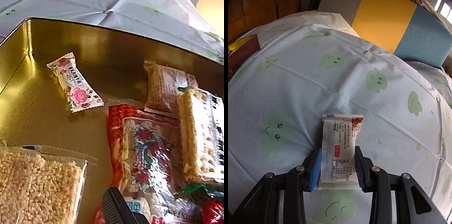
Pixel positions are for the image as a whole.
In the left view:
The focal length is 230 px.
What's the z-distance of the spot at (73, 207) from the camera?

14.3 cm.

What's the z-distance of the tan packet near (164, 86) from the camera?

23.9 cm.

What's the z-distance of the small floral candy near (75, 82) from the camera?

23.2 cm.

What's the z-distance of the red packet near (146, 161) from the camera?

17.7 cm.

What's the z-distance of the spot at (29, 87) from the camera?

23.6 cm.

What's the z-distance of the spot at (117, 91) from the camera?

25.7 cm.

